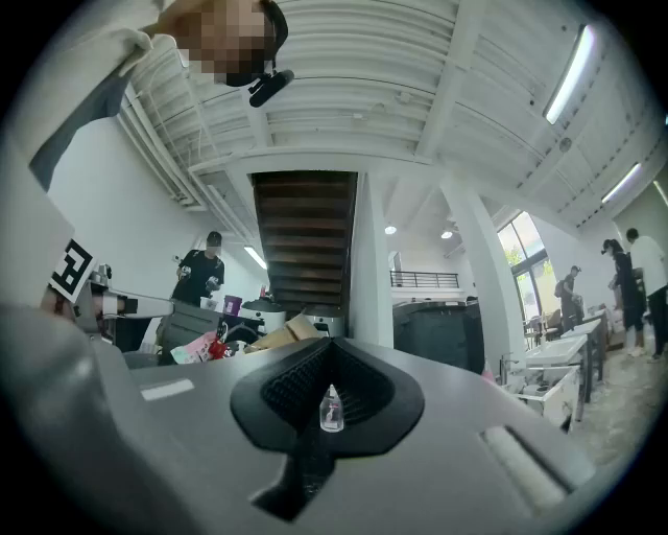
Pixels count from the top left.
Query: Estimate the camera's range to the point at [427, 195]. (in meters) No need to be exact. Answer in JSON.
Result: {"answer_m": 2.8}
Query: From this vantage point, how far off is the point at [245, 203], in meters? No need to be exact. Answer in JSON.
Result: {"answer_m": 1.9}
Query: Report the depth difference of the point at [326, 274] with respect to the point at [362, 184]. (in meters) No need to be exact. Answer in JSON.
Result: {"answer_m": 0.8}
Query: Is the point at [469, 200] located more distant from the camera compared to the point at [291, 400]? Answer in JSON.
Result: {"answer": true}
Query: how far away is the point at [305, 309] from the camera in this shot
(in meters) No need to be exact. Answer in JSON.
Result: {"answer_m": 1.7}
